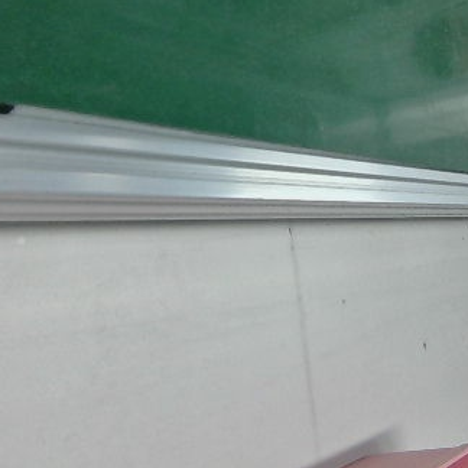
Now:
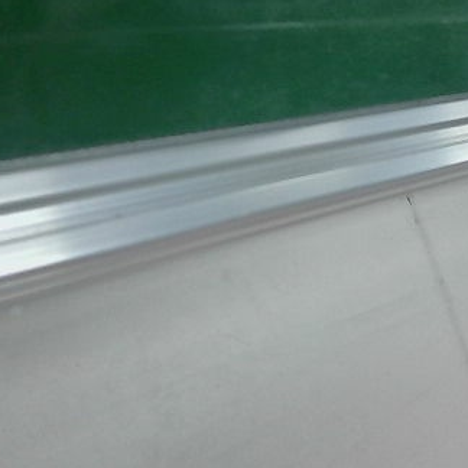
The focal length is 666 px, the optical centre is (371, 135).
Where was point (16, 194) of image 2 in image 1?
[261, 161]
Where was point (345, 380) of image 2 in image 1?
[226, 355]
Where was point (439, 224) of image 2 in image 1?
[305, 254]
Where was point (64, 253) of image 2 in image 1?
[275, 197]
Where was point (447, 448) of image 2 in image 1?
[281, 425]
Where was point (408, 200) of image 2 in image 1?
[289, 230]
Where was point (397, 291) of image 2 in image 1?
[270, 297]
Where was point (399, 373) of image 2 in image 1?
[261, 360]
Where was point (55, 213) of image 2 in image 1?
[273, 176]
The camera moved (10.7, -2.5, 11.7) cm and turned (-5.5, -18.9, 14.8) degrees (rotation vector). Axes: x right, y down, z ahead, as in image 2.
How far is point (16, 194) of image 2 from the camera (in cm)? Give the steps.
In image 1: (261, 161)
Lens distortion: small
Without the rotation = (261, 161) rotated by (5.5, 18.9, -14.8) degrees = (482, 96)
Parallax in x = 482 - 16 = 466 px
Pixels from centre = 482 - 371 = 111 px
Depth = (focal length * move right - pixels from centre * move ahead) / parallax = (666 * 10.7 - 111 * 11.7) / 466 = (7126.2 - 1298.7) / 466 = 5827.5 / 466 = 12.5 cm
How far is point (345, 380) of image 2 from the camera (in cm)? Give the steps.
In image 1: (226, 355)
Lens distortion: small
Without the rotation = (226, 355) rotated by (5.5, 18.9, -14.8) degrees = (498, 286)
Parallax in x = 498 - 345 = 153 px
Pixels from centre = 498 - 371 = 127 px
Depth = (focal length * move right - pixels from centre * move ahead) / parallax = (666 * 10.7 - 127 * 11.7) / 153 = (7126.2 - 1485.9) / 153 = 5640.3 / 153 = 36.9 cm
